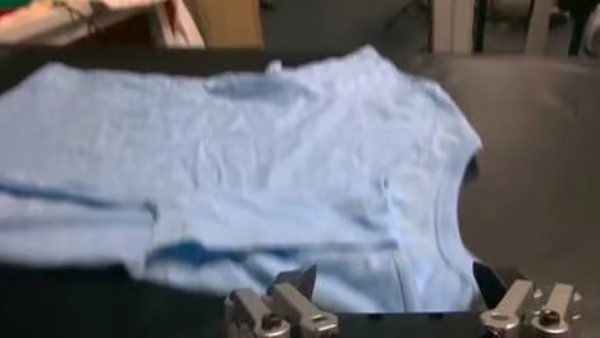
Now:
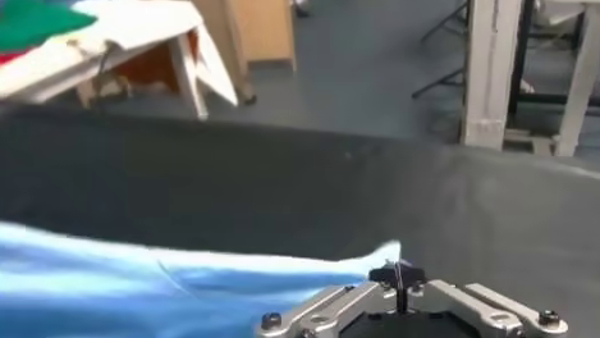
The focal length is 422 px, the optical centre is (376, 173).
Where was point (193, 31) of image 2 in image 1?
[171, 1]
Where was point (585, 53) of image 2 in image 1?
[536, 14]
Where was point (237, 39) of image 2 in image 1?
[205, 24]
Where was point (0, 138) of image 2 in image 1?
[15, 67]
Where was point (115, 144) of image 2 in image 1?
[126, 65]
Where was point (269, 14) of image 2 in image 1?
[235, 2]
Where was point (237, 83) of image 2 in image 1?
hidden
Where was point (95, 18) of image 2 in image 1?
out of view
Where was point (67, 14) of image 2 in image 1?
out of view
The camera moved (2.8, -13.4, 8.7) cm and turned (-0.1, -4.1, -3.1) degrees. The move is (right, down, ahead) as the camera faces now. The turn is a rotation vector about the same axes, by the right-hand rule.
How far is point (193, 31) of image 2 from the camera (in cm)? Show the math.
Match in image 1: (171, 1)
Lens distortion: small
Corrected for the turn = (171, 1) rotated by (0.1, 4.1, 3.1) degrees = (216, -4)
Disparity in y = -4 - 31 = -35 px
Pixels from centre = -4 - 173 = -177 px
Depth = (focal length * move down - pixels from centre * move ahead) / disparity = (422 * (-13.4) - (-177) * 8.7) / (-35) = (-5654.8 - (-1539.9)) / (-35) = -4114.9 / (-35) = 117.6 cm
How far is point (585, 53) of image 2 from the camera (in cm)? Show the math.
Match in image 1: (536, 14)
Lens distortion: small
Corrected for the turn = (536, 14) rotated by (0.1, 4.1, 3.1) degrees = (580, 18)
Disparity in y = 18 - 53 = -35 px
Pixels from centre = 18 - 173 = -155 px
Depth = (focal length * move down - pixels from centre * move ahead) / disparity = (422 * (-13.4) - (-155) * 8.7) / (-35) = (-5654.8 - (-1348.5)) / (-35) = -4306.3 / (-35) = 123.0 cm
